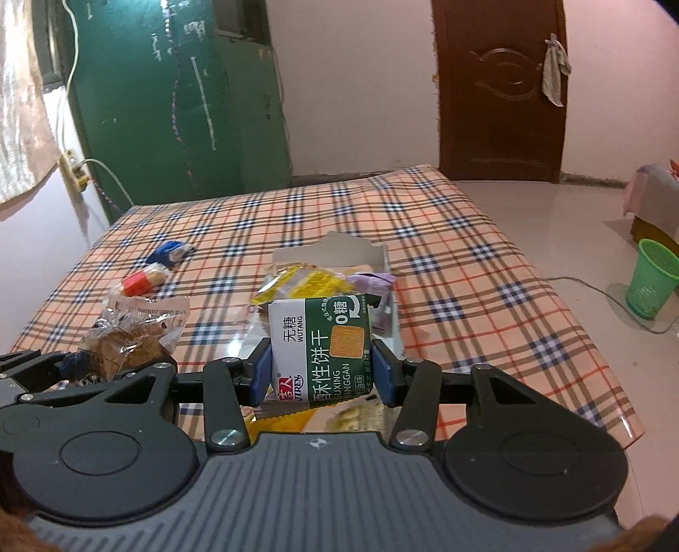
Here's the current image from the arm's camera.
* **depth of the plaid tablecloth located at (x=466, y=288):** 38.3 cm
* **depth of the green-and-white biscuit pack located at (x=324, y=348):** 13.0 cm
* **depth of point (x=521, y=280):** 36.8 cm
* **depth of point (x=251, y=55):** 96.7 cm
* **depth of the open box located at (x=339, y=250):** 44.1 cm
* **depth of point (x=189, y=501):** 3.7 cm
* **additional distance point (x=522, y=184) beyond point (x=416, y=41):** 38.6 cm
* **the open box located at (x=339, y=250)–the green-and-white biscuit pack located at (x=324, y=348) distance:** 31.8 cm
